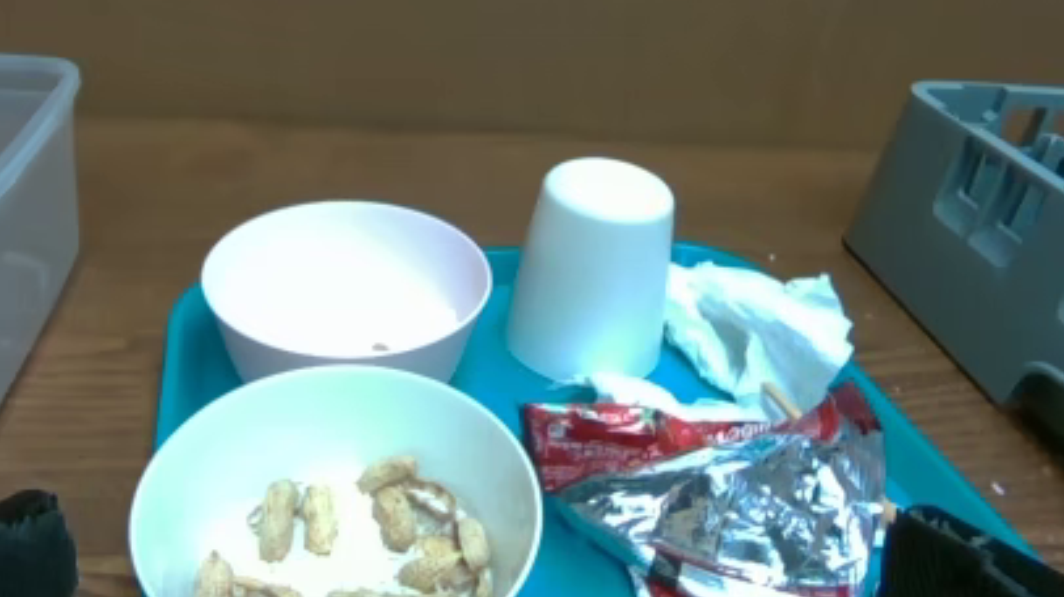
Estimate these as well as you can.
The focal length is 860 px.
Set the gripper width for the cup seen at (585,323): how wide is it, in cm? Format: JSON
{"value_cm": 6.4}
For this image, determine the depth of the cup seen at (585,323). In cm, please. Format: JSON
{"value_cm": 36.1}
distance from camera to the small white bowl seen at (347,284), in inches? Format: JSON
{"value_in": 15.8}
